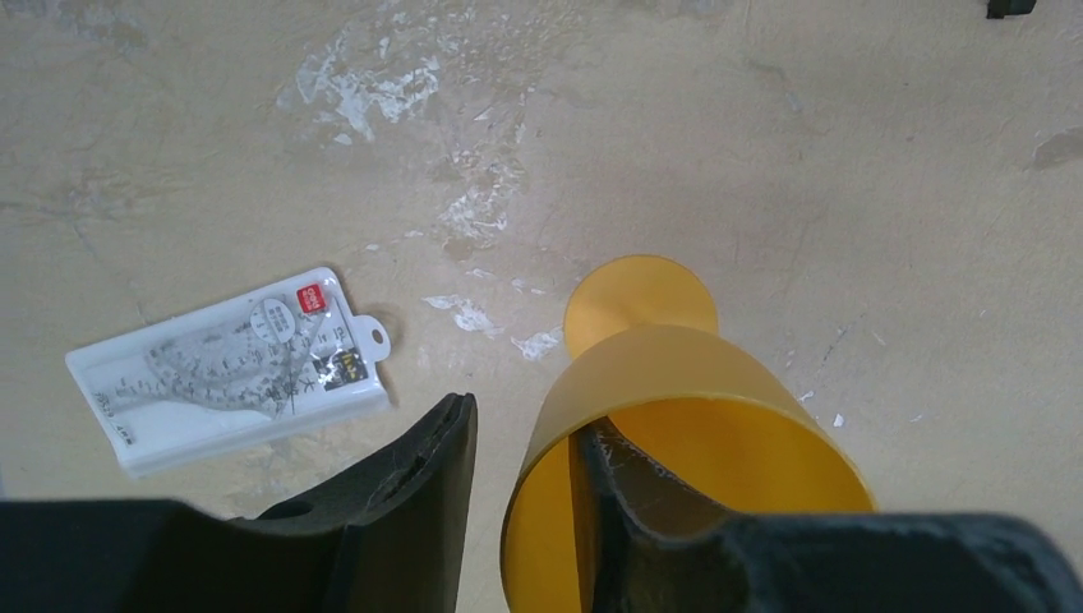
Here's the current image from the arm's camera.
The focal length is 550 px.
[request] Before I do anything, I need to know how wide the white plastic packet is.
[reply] About 8.2 centimeters.
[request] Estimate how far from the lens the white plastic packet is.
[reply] About 29.8 centimeters.
